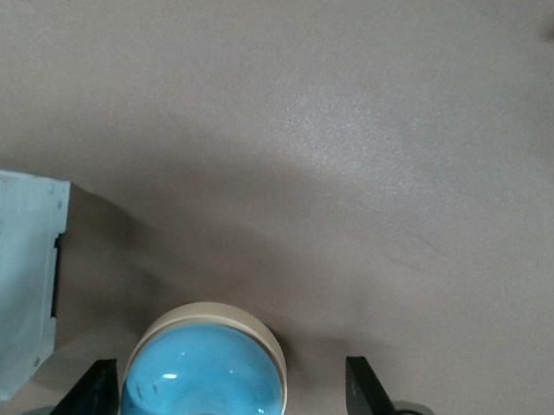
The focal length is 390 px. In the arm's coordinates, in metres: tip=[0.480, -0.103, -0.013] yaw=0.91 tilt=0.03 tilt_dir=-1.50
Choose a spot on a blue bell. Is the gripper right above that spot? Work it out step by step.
Blue bell: at (203, 384)
Spot straight below the gripper: (231, 365)
Offset right in the image ≈ -0.006 m
Offset up in the image ≈ 0.012 m (measured parallel to the ground, though from here the point appears below the landing spot)
Image right, in the arm's axes = (cos(yaw), sin(yaw)) = (cos(0.91), sin(0.91)) = (0.614, 0.790)
Image up, in the arm's axes = (-sin(yaw), cos(yaw)) = (-0.790, 0.614)
Move = offset right * image right + offset up * image up = -0.006 * (0.614, 0.790) + 0.012 * (-0.790, 0.614) = (-0.013, 0.003) m
Target = tip + move = (0.480, -0.103) + (-0.013, 0.003) = (0.467, -0.100) m
Distance to move = sqrt((-0.013)^2 + 0.003^2) = 0.013 m
Lined up (within 0.02 m)? 0.013 < 0.02, so yes
